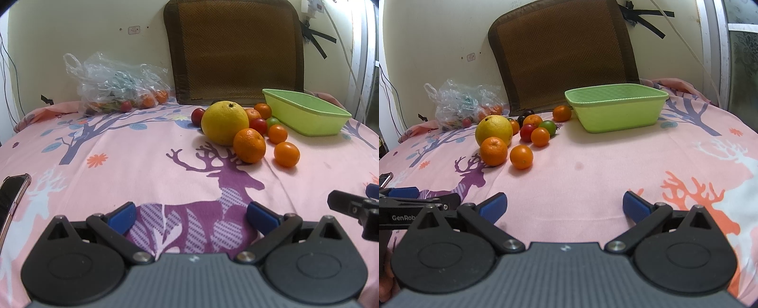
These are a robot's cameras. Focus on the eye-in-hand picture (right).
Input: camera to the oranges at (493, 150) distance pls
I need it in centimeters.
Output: 22.5 centimeters
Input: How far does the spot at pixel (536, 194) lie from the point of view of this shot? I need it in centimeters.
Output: 17.7 centimeters
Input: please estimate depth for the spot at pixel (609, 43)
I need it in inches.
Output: 15.5 inches
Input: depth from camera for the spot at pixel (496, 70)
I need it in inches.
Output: 18.8 inches
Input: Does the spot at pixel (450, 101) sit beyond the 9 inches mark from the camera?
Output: yes
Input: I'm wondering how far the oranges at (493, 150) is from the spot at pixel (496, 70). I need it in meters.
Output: 0.378 meters
